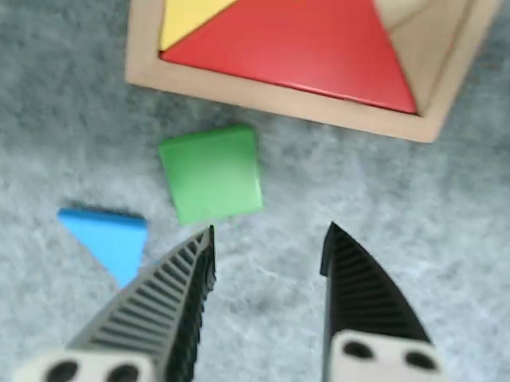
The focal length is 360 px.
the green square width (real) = 3.4 cm
